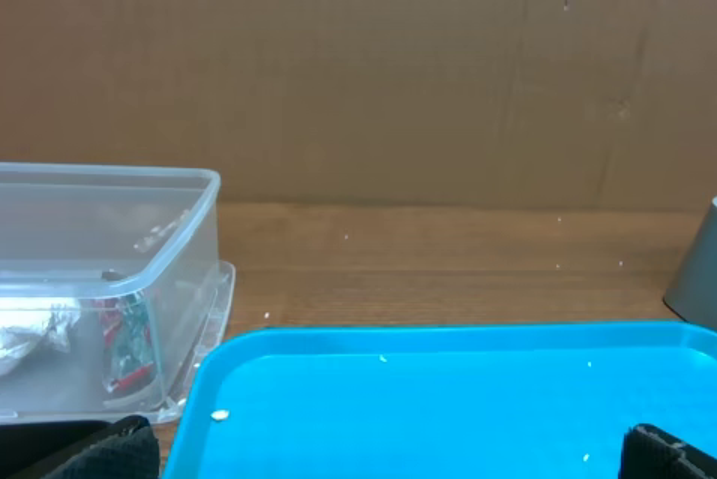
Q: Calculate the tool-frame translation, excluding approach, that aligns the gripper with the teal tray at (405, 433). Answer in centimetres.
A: 0.9 cm to the right, 15.2 cm down
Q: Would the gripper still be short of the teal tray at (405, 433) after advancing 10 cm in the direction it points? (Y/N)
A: Y
